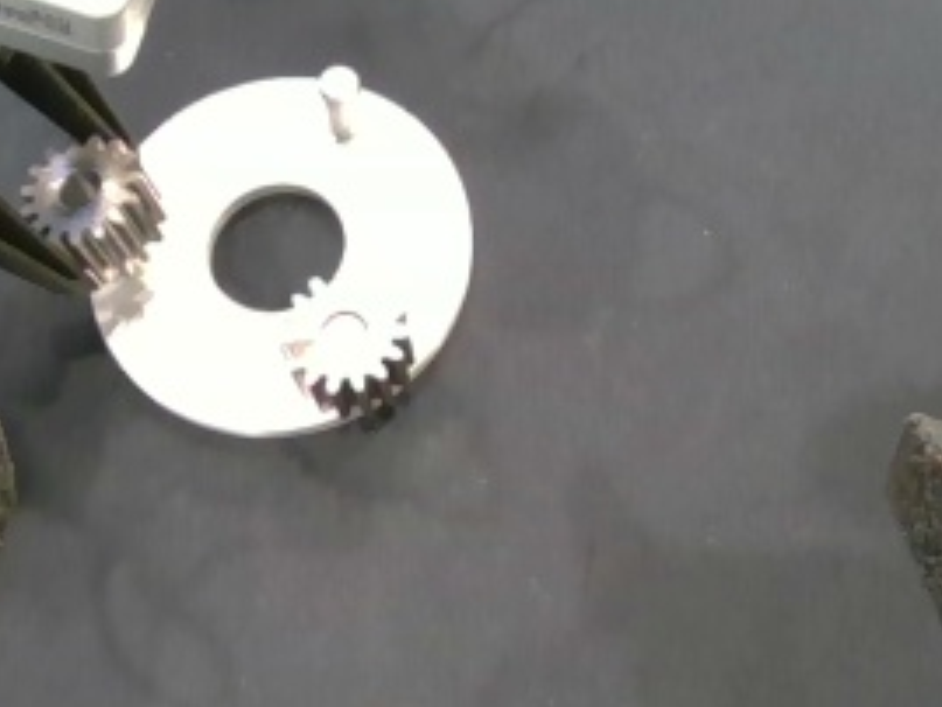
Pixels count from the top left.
Side to side, the width of the gear at <92, 194> is about 4.4 cm.
